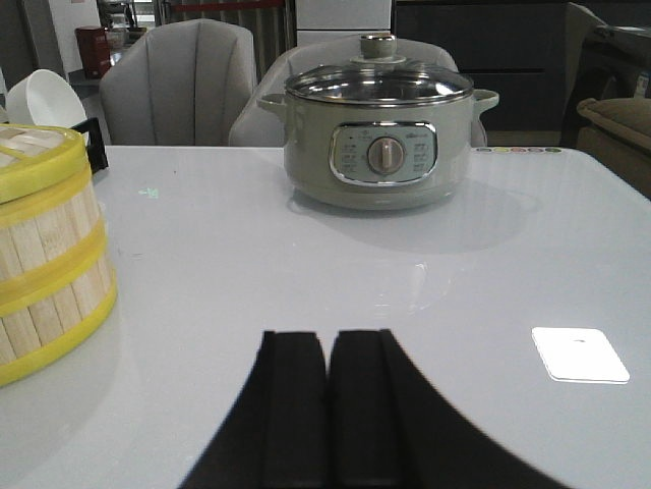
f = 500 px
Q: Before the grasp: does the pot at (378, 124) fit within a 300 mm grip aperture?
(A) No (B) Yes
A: B
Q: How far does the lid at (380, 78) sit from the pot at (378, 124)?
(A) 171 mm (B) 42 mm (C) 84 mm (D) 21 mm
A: C
